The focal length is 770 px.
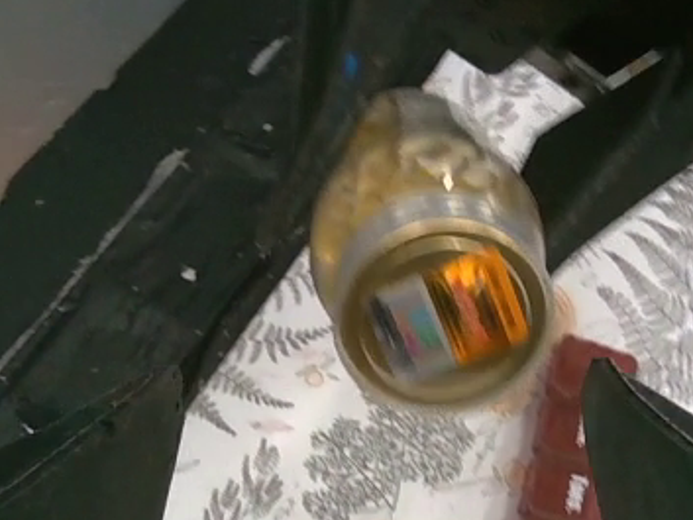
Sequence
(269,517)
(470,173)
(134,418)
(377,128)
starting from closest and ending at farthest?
(134,418)
(470,173)
(377,128)
(269,517)

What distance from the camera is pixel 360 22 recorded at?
16.1 cm

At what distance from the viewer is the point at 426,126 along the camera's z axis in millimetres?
167

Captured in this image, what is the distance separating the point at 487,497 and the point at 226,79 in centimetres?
24.5

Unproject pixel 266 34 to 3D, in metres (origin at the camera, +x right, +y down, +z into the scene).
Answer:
(-0.043, -0.121, 0.421)

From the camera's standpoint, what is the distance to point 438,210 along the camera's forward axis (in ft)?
0.438

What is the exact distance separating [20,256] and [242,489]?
14.5 cm

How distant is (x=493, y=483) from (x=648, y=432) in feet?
0.819

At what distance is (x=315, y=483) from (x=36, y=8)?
0.917 ft

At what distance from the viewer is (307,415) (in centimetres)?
34.4

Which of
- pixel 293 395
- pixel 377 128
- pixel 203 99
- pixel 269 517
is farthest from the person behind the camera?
pixel 203 99

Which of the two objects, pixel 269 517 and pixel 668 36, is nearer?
pixel 668 36

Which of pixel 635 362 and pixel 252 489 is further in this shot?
pixel 635 362

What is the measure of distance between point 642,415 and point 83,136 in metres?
0.331

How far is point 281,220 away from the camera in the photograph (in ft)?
0.597

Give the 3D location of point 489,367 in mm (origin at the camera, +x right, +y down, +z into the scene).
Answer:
(26, 19, 137)

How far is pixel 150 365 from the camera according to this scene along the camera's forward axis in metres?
0.347

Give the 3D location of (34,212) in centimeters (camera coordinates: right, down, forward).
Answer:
(-14.3, -2.1, 36.4)

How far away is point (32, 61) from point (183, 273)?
0.136 m

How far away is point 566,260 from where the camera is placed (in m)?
0.181

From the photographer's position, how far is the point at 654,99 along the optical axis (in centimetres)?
16.5

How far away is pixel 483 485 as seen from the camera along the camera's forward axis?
0.343 m

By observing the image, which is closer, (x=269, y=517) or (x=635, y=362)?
(x=269, y=517)
